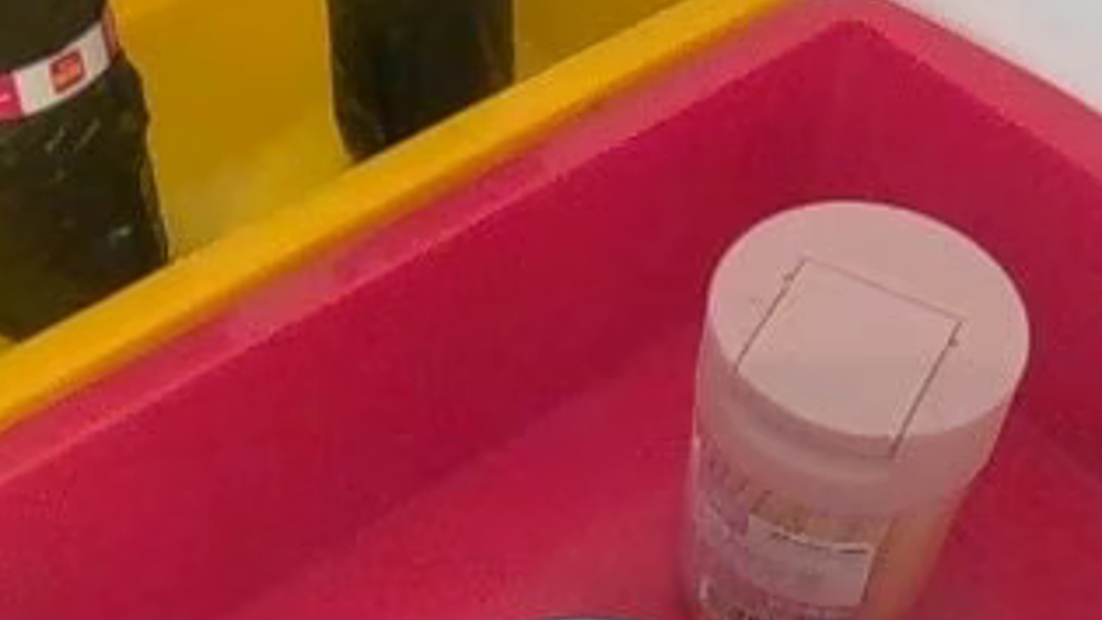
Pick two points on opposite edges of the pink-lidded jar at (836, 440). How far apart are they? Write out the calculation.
True span ~ 4.5 cm
Edge pixels: (695, 416), (985, 467)
Span in the image = sqrt((985 - 695)**2 + (467 - 416)**2) = 294 px
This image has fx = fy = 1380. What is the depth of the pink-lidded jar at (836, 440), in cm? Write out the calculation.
Depth = focal length * true span / span in the image = 1380 * 4.5 / 294 = 21.1 cm
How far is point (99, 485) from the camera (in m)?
0.222
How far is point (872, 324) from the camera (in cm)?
21.1
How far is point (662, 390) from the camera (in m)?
0.301
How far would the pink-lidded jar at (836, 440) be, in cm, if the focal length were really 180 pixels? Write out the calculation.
Depth = focal length * true span / span in the image = 180 * 4.5 / 294 = 2.8 cm
